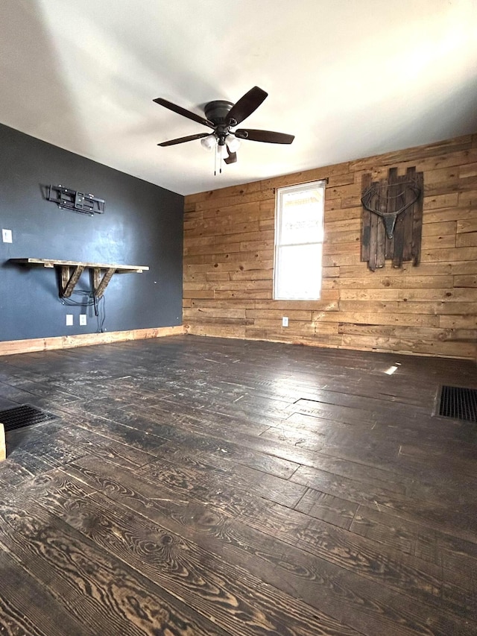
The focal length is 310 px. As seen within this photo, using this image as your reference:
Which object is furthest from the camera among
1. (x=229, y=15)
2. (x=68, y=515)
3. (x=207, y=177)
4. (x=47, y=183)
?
(x=207, y=177)

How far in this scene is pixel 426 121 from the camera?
9.83 ft

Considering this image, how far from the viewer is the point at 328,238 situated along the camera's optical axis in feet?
13.5

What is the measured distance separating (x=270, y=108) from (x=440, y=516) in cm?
310

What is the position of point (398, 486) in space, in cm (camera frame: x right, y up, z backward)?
(55, -58, -107)

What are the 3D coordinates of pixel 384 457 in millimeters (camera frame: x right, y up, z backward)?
(594, -566, -1273)

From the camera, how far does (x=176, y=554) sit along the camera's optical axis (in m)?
0.76

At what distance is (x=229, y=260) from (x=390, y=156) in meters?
2.50

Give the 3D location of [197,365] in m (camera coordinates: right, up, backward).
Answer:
(-0.38, -0.44, -2.91)

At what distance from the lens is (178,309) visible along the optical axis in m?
5.41

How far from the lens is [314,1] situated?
1786mm

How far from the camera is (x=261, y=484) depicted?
3.51 feet

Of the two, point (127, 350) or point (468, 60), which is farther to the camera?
point (127, 350)

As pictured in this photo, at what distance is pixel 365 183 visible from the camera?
3842 millimetres

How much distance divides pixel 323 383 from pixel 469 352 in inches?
80.8

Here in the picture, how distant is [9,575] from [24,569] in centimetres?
3

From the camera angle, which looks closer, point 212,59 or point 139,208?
point 212,59

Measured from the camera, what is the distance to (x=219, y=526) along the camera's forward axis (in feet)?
2.83

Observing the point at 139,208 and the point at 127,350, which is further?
the point at 139,208

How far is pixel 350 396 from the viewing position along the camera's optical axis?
6.80 ft

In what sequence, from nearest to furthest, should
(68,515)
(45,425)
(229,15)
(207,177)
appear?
(68,515) → (45,425) → (229,15) → (207,177)

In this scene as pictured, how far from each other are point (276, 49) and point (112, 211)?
9.56 feet

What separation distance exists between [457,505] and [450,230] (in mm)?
3295
